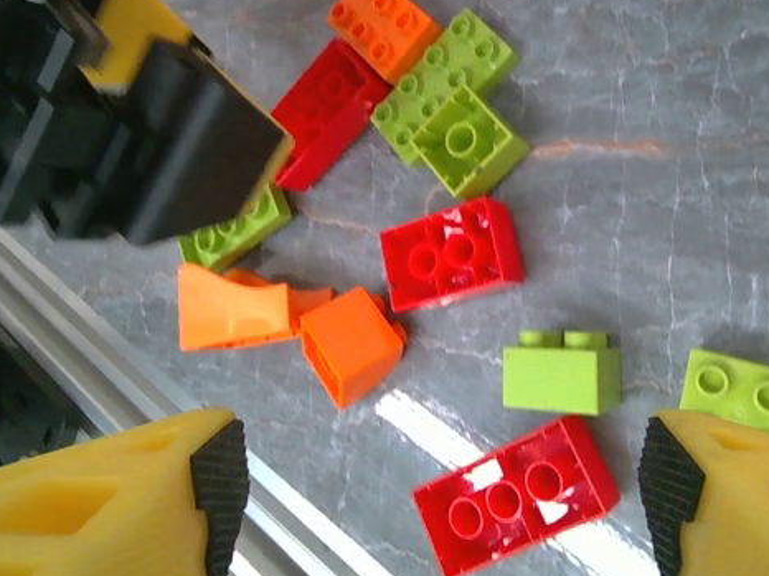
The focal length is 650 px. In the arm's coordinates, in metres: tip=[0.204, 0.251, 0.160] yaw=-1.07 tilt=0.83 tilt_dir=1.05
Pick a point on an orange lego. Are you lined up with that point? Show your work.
Orange lego: pixel (385, 27)
Spot straight below the gripper: (659, 384)
Error right in the picture: about -0.097 m
Error up in the picture: about 0.145 m
Picture right, in the arm's axes = (cos(yaw), sin(yaw)) = (cos(-1.07), sin(-1.07)) = (0.480, -0.877)
Picture up, in the arm's axes = (-sin(yaw), cos(yaw)) = (0.877, 0.480)
Move = error right * picture right + error up * picture up = -0.097 * (0.480, -0.877) + 0.145 * (0.877, 0.480) = (0.081, 0.155) m
New position = tip + move = (0.204, 0.251) + (0.081, 0.155) = (0.285, 0.406) m
Length of the move = sqrt(0.081^2 + 0.155^2) = 0.175 m
Lined up (within 0.02 m)? 0.175 >= 0.02, so no
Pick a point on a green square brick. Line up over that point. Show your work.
Green square brick: pixel (469, 147)
Spot straight below the gripper: (659, 384)
Error right in the picture: about -0.061 m
Error up in the picture: about 0.088 m
Picture right, in the arm's axes = (cos(yaw), sin(yaw)) = (cos(-1.07), sin(-1.07)) = (0.480, -0.877)
Picture up, in the arm's axes = (-sin(yaw), cos(yaw)) = (0.877, 0.480)
Move = error right * picture right + error up * picture up = -0.061 * (0.480, -0.877) + 0.088 * (0.877, 0.480) = (0.048, 0.096) m
New position = tip + move = (0.204, 0.251) + (0.048, 0.096) = (0.252, 0.347) m
Length of the move = sqrt(0.048^2 + 0.096^2) = 0.107 m
Lined up before the move (within 0.02 m)? 0.107 >= 0.02, so no
